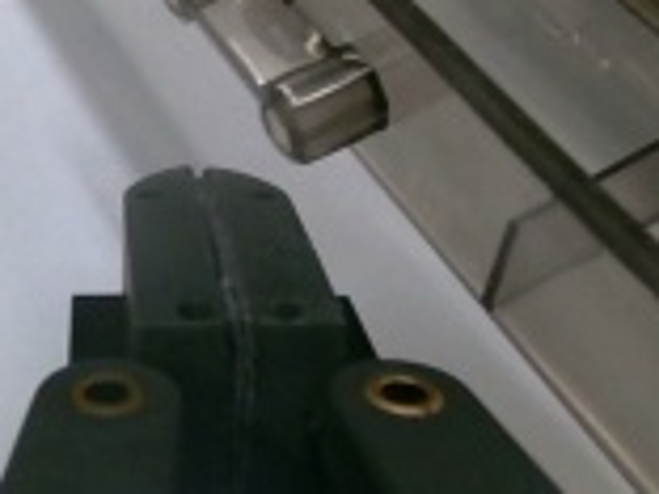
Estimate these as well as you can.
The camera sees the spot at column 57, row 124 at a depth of 15 cm.
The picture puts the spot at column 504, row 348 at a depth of 14 cm.
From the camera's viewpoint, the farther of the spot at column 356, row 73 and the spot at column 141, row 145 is the spot at column 141, row 145.
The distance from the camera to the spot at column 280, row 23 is 9 cm.
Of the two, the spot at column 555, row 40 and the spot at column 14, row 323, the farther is the spot at column 555, row 40.
